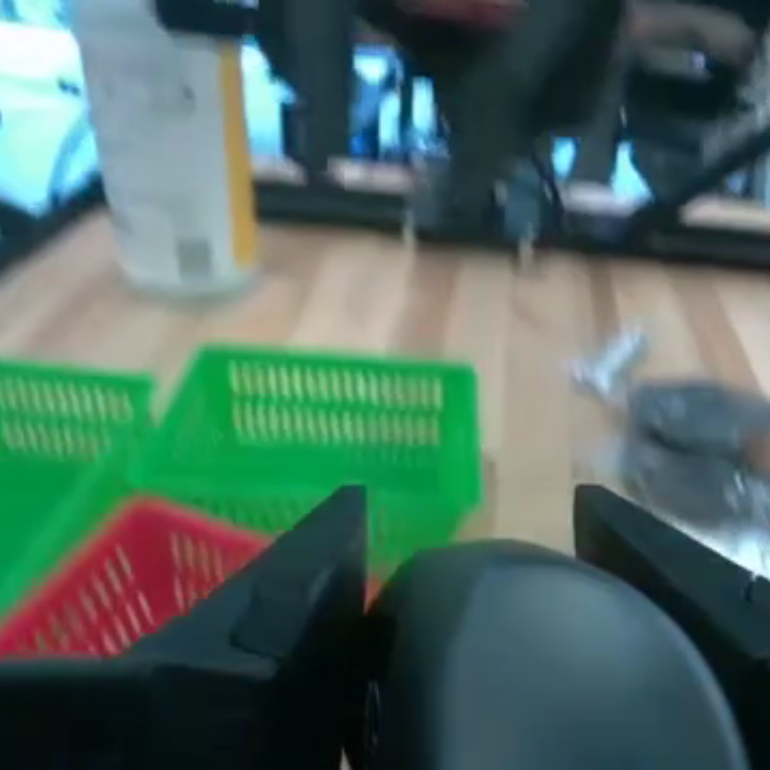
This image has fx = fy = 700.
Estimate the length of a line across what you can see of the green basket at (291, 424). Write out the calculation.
Actual size ≈ 15.7 cm
Edges: (148, 445), (480, 470)
Size in pixels = √((480 − 148)² + (470 − 445)²) = 333 px
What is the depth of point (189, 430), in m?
0.366
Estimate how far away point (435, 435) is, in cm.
39.0
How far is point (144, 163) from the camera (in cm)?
46.6
